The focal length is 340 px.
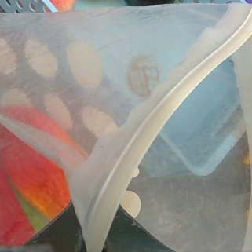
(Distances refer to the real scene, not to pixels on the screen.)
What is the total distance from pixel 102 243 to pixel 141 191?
294 mm

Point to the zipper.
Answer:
(170, 97)

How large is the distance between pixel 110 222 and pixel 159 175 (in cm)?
29.4

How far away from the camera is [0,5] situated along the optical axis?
0.352 m

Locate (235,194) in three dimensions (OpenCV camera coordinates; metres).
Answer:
(0.136, 0.085, 0.428)

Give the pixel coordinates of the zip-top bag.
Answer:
(75, 113)

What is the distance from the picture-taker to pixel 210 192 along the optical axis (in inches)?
16.22

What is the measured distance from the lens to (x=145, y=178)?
379 millimetres

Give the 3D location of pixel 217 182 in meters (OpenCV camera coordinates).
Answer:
(0.110, 0.069, 0.419)

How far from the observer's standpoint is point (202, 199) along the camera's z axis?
404mm

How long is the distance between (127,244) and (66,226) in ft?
0.068

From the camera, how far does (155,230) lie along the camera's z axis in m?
0.365

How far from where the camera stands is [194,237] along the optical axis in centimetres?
38.4

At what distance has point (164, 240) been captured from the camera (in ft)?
1.202

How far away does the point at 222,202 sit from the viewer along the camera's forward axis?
16.38 inches

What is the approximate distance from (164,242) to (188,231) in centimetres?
3.3
